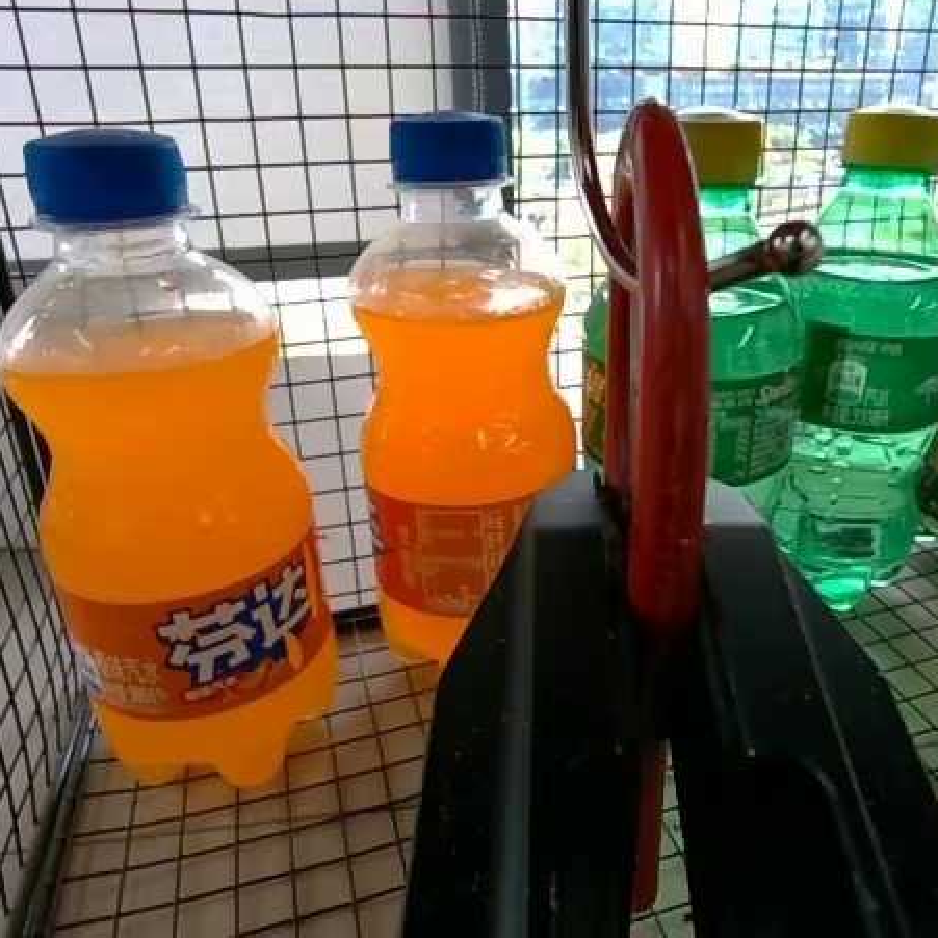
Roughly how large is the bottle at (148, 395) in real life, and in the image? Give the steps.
Real span ~ 16.1 cm
Endpoints: (84, 130), (244, 785)
Apparent span = sqrt((244 - 84)**2 + (785 - 130)**2) = 674 px
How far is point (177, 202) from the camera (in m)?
0.176
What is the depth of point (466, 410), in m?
0.212
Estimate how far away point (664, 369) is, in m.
0.060
